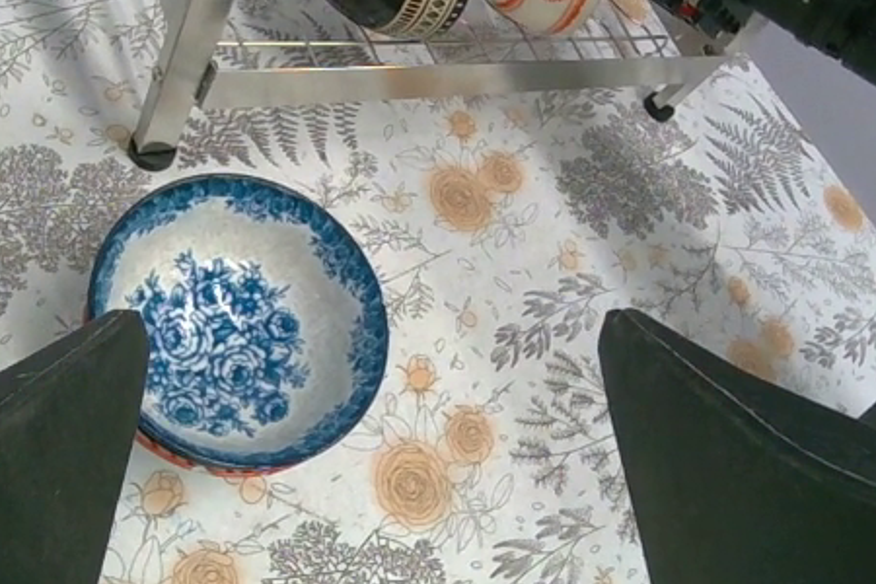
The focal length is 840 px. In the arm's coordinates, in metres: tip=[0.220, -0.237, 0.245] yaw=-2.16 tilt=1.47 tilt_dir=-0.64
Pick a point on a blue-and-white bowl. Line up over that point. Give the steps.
Blue-and-white bowl: at (234, 265)
Where the gripper would land: (128, 556)
Error right in the picture ≈ 0.020 m
Error up in the picture ≈ 0.117 m
Picture right, in the arm's axes = (cos(yaw), sin(yaw)) = (cos(-2.16), sin(-2.16)) = (-0.556, -0.831)
Picture up, in the arm's axes = (-sin(yaw), cos(yaw)) = (0.831, -0.556)
Move = error right × picture right + error up × picture up = 0.020 × (-0.556, -0.831) + 0.117 × (0.831, -0.556) = (0.086, -0.082) m
Target = tip + move = (0.220, -0.237) + (0.086, -0.082) = (0.306, -0.319) m
Length of the move = √(0.086² + (-0.082)²) = 0.119 m
Lined up before moving (within 0.02 m)? 0.119 ≥ 0.02, so no
